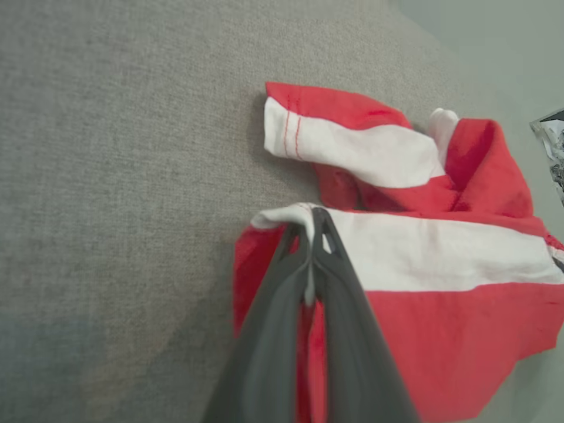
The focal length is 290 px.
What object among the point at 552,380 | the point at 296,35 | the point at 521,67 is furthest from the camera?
the point at 521,67

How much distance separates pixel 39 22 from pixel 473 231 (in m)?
0.212

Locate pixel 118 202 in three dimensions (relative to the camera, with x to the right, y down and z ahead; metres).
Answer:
(-0.060, -0.003, 0.108)

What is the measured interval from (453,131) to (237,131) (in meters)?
0.134

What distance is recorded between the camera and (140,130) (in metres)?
0.117

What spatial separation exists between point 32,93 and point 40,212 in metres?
0.044

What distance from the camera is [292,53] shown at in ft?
0.582

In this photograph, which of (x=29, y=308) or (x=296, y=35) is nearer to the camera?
(x=29, y=308)

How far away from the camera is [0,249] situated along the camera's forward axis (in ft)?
0.291

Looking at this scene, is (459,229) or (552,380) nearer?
(459,229)

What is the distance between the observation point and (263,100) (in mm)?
154

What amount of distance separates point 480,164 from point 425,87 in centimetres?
14.4

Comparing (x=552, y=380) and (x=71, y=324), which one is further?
(x=552, y=380)

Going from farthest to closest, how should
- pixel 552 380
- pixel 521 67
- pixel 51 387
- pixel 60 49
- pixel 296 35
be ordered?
pixel 521 67 → pixel 552 380 → pixel 296 35 → pixel 60 49 → pixel 51 387

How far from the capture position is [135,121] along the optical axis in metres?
0.117

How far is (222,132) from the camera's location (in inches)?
5.37

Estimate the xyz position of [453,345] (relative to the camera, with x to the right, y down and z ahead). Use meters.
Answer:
(0.084, 0.065, 0.136)

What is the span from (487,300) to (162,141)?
0.583 ft

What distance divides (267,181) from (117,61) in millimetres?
81

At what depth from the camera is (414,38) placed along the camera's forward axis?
300mm

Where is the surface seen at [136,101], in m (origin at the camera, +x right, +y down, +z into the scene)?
(-0.060, -0.046, 0.119)

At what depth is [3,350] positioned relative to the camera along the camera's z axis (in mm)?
84

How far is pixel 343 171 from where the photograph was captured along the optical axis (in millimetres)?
135
